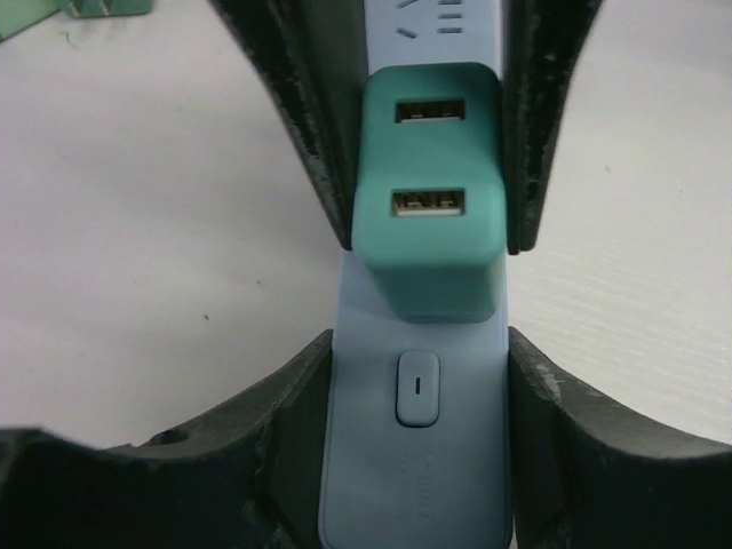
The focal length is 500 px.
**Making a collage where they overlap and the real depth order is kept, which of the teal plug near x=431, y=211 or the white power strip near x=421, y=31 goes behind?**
The white power strip

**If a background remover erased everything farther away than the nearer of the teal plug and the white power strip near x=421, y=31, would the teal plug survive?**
Yes

